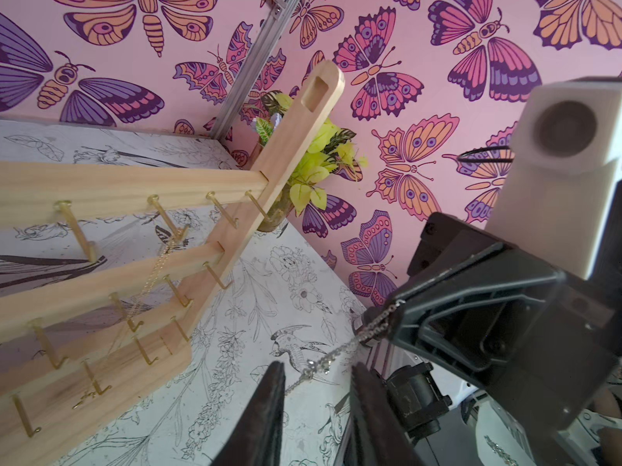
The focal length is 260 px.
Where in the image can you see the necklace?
(335, 355)

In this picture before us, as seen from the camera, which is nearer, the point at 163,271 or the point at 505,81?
the point at 163,271

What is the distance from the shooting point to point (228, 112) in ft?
2.59

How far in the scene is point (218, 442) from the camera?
32.6 cm

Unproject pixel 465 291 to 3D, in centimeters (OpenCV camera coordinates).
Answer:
(6.8, 2.4, 11.3)

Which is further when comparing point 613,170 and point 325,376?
point 325,376

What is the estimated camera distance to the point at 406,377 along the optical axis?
1.360ft

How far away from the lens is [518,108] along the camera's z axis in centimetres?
52.0

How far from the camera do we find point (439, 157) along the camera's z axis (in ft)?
1.96

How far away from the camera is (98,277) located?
0.19m

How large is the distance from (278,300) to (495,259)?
0.46 meters

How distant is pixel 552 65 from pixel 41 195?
2.461 feet

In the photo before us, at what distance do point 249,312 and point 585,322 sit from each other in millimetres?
438

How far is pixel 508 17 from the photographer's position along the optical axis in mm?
497

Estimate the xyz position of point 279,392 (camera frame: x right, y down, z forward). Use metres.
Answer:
(-0.010, 0.050, 0.089)

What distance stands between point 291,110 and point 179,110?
1.982 feet

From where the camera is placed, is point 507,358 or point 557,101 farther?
point 507,358

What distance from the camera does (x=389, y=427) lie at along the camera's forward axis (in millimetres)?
64
